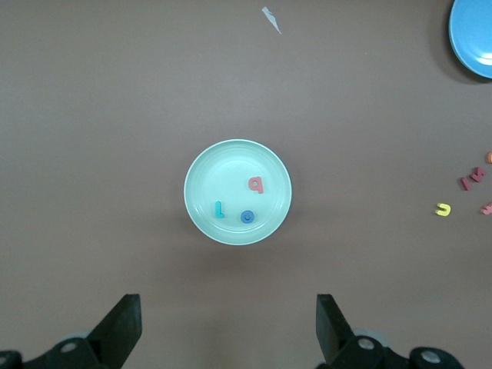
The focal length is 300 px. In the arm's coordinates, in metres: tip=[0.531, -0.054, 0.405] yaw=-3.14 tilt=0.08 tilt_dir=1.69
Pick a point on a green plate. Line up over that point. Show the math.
Green plate: pixel (238, 187)
Where the gripper would land: (240, 184)
Error right in the image: about -0.005 m
Error up in the image: about -0.007 m
Image right, in the arm's axes = (cos(yaw), sin(yaw)) = (cos(-3.14), sin(-3.14)) = (-1.000, -0.002)
Image up, in the arm's axes = (-sin(yaw), cos(yaw)) = (0.002, -1.000)
Move = error right * image right + error up * image up = -0.005 * (-1.000, -0.002) + (-0.007) * (0.002, -1.000) = (0.005, 0.007) m
Goal = tip + move = (0.531, -0.054) + (0.005, 0.007) = (0.536, -0.047) m
Distance to move = sqrt(0.005^2 + 0.007^2) = 0.009 m
Lined up before moving (within 0.02 m)? 0.009 < 0.02, so yes
